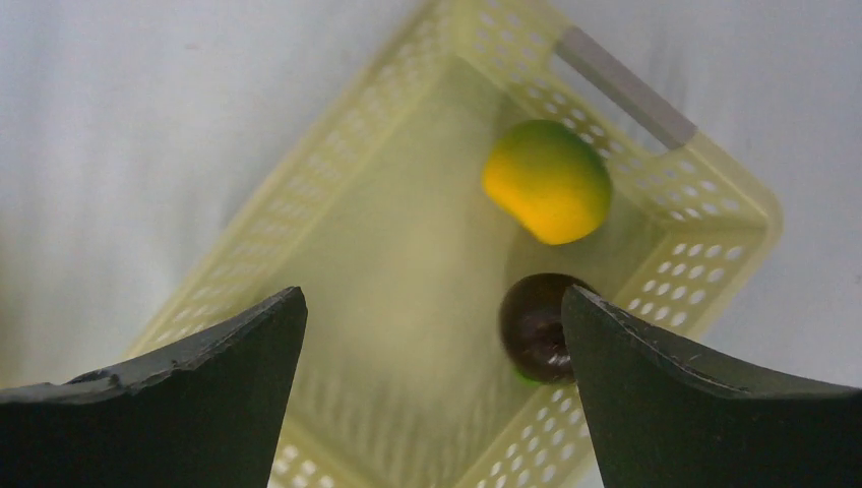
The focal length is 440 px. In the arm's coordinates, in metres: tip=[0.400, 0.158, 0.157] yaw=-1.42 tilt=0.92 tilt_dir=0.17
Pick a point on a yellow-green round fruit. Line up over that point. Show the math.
Yellow-green round fruit: at (546, 178)
Where the gripper would land: (438, 280)
Error right in the picture ≈ 0.057 m
Error up in the picture ≈ 0.055 m
Picture right, in the arm's axes = (cos(yaw), sin(yaw)) = (cos(-1.42), sin(-1.42)) = (0.150, -0.989)
Picture up, in the arm's axes = (-sin(yaw), cos(yaw)) = (0.989, 0.150)
Move = error right * picture right + error up * picture up = 0.057 * (0.150, -0.989) + 0.055 * (0.989, 0.150) = (0.063, -0.048) m
Goal = tip + move = (0.400, 0.158) + (0.063, -0.048) = (0.463, 0.110) m
Length of the move = sqrt(0.063^2 + (-0.048)^2) = 0.079 m
Lined up already (within 0.02 m)? 0.079 >= 0.02, so no
